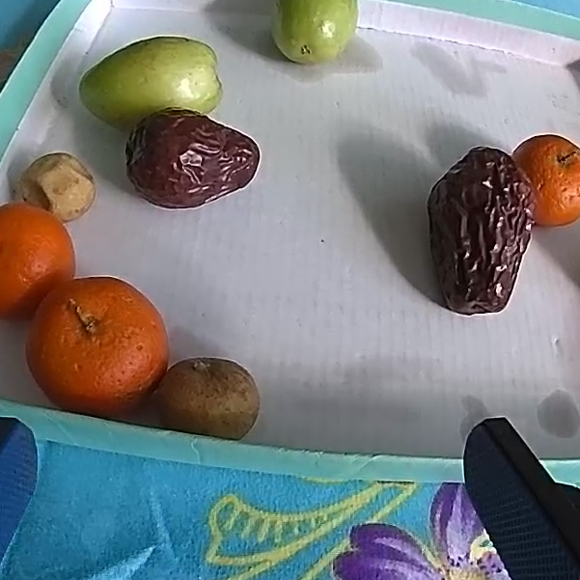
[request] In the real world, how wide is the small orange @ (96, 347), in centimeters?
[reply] 3.7 centimeters
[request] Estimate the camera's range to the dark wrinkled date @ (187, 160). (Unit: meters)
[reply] 0.192 meters
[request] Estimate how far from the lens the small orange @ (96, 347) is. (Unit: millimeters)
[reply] 146 millimeters
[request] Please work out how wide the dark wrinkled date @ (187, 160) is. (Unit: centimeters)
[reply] 4.5 centimeters
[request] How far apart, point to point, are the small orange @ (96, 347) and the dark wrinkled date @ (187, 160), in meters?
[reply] 0.074 meters
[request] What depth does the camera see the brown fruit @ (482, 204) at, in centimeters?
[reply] 18.1 centimeters
